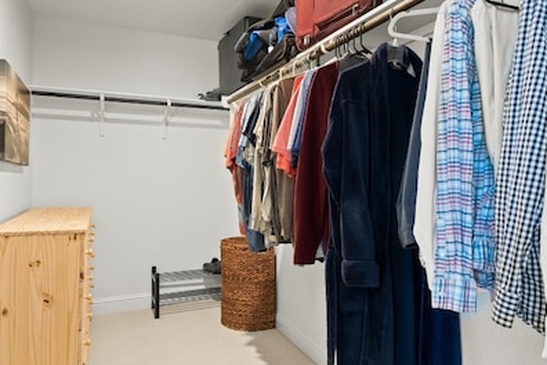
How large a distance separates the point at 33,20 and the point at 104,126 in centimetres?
91

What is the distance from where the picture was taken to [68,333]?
2120mm

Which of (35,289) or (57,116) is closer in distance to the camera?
(35,289)

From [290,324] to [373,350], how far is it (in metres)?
1.91

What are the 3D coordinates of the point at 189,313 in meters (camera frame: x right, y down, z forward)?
(-0.68, 1.08, 3.72)

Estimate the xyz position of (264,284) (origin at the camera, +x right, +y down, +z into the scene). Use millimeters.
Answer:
(-59, 754, 3298)

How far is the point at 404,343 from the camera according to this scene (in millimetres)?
1308

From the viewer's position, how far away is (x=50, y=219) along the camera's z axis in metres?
2.61

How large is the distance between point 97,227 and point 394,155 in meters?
3.10

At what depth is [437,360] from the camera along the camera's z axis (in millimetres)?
1276

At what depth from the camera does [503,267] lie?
836 mm

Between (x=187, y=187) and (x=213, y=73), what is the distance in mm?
1056

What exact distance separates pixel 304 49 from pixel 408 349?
1.47 metres

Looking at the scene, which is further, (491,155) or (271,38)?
(271,38)

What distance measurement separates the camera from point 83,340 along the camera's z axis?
7.35ft

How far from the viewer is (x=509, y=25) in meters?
1.03

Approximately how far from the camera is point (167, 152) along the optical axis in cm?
404

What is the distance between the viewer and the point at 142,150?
3.97 meters

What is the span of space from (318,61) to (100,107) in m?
2.35

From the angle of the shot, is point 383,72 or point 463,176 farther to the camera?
point 383,72

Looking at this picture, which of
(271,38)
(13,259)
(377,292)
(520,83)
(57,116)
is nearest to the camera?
(520,83)

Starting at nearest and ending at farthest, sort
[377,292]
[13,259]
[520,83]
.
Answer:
[520,83] < [377,292] < [13,259]

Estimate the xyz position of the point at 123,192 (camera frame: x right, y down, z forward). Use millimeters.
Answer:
(-1250, 92, 3908)
